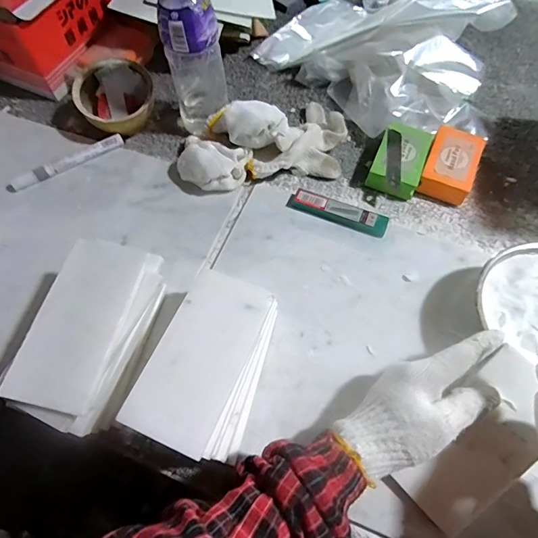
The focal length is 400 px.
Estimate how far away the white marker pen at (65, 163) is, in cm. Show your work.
Edges: (5, 188), (123, 139)
Actual size across the view ≈ 16.0 cm
Apparent size = √((123 − 5)² + (188 − 139)²) = 128 px
Depth = focal length × actual size / apparent size = 400 × 16.0 / 128 = 50.0 cm
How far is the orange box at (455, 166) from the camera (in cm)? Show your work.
Edges: (464, 131), (439, 201)
Actual size across the view ≈ 9.4 cm
Apparent size = √((464 − 439)² + (201 − 131)²) = 74 px
Depth = focal length × actual size / apparent size = 400 × 9.4 / 74 = 50.8 cm
